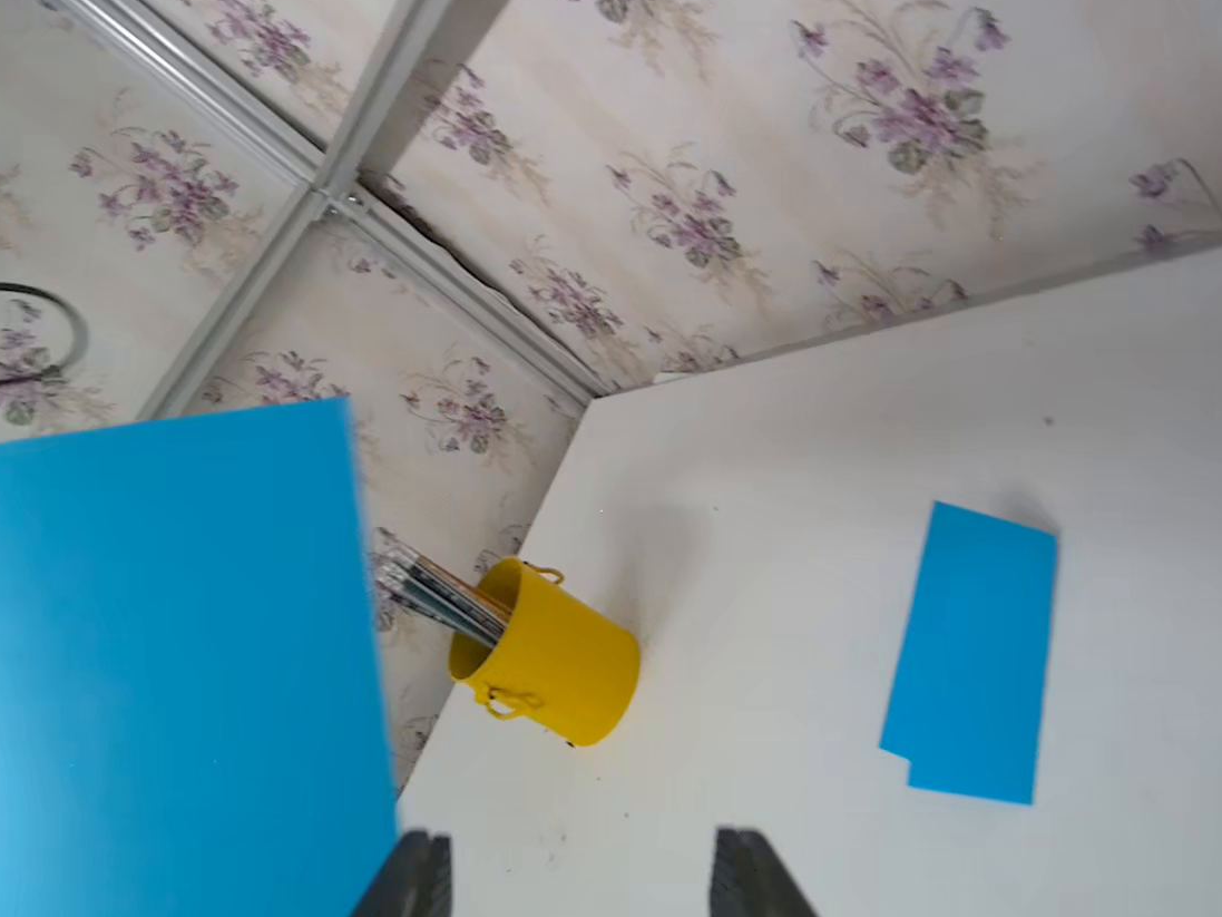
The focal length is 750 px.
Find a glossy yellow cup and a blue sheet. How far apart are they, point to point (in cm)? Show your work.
Glossy yellow cup: at (561, 666), depth ≈ 53.3 cm
Blue sheet: at (963, 713), depth ≈ 33.5 cm
Offset across the image ≈ 18.3 cm
Depth offset = 53.3 - 33.5 = 19.8 cm
Straight-line distance = √(offset across the image² + depth offset²) = √(18.3² + 19.8²) = 27.0 cm
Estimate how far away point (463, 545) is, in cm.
88.3
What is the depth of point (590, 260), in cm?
74.7
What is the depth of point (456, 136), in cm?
70.1
